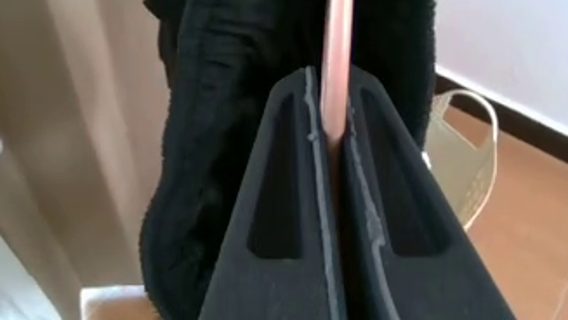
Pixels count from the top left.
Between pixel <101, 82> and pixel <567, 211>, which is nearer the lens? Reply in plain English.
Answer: pixel <101, 82>
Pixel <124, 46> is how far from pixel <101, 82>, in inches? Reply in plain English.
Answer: Approximately 3.1 inches.
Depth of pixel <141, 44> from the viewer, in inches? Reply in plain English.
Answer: 35.7 inches.
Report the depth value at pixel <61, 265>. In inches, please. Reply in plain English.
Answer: Maybe 42.8 inches.
